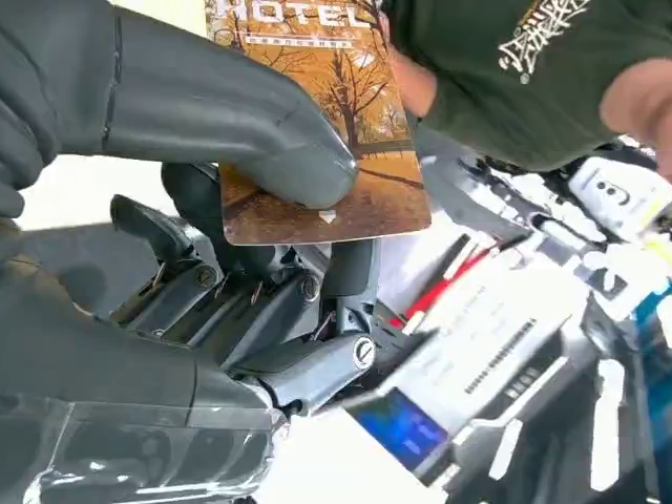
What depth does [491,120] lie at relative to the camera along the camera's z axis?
84.5cm

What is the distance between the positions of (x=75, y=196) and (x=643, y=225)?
1920 mm

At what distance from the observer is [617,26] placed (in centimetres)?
68.8

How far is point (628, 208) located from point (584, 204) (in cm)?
15.4

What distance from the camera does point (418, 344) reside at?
1442 mm

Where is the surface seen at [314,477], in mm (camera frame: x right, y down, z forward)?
(-156, 1627, 3247)

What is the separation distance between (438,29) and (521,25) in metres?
0.141

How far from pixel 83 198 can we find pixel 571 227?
2.016 meters

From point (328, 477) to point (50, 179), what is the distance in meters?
3.341

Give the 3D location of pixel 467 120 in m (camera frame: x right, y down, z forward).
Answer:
(0.251, -0.251, 0.863)

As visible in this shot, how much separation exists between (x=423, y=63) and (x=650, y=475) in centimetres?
341.5

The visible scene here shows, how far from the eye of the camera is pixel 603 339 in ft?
14.621

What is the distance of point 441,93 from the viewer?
33.60 inches

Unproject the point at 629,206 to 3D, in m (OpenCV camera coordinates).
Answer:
(1.129, -0.176, 1.729)

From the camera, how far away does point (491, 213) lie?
3.418 meters

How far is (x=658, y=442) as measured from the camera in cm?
316.6

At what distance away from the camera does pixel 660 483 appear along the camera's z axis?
114.12 inches

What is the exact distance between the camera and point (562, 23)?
2.359 feet
